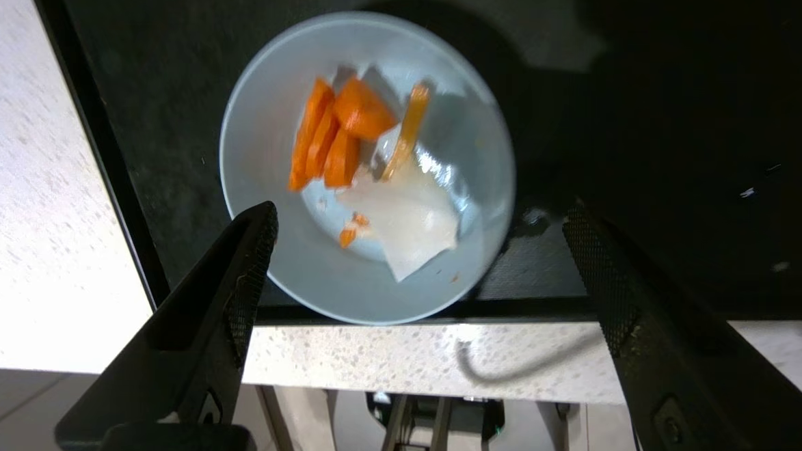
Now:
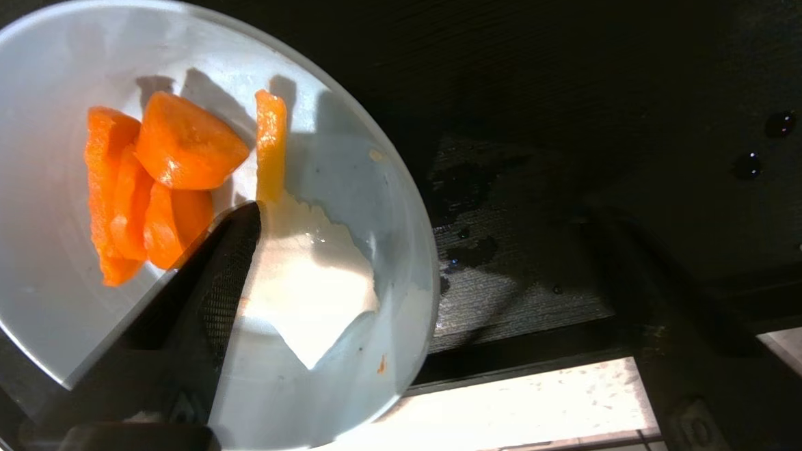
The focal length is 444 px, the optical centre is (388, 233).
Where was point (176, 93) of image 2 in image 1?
[359, 78]
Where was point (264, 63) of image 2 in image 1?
[422, 69]
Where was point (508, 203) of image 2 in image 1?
[561, 193]
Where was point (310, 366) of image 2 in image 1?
[399, 280]
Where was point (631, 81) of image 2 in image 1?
[661, 122]
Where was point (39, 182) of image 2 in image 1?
[270, 116]
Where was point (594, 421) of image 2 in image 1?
[598, 389]
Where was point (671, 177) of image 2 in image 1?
[682, 195]
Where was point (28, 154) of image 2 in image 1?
[273, 97]
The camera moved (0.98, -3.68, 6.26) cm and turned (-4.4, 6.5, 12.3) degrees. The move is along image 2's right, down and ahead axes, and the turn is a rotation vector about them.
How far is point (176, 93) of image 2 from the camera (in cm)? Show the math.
In image 1: (359, 78)
Lens distortion: small
Without the rotation = (359, 78) rotated by (4.4, -6.5, -12.3) degrees = (269, 51)
Disparity in x = 269 - 176 = 93 px
Pixels from centre = 269 - 388 = -119 px
Depth = (focal length * move right - pixels from centre * move ahead) / disparity = (444 * 0.98 - (-119) * 6.26) / 93 = (435.12 - (-744.94)) / 93 = 1180.06 / 93 = 12.7 cm
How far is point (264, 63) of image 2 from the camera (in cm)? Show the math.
In image 1: (422, 69)
Lens distortion: small
Without the rotation = (422, 69) rotated by (4.4, -6.5, -12.3) degrees = (332, 31)
Disparity in x = 332 - 264 = 68 px
Pixels from centre = 332 - 388 = -56 px
Depth = (focal length * move right - pixels from centre * move ahead) / disparity = (444 * 0.98 - (-56) * 6.26) / 68 = (435.12 - (-350.56)) / 68 = 785.68 / 68 = 11.6 cm
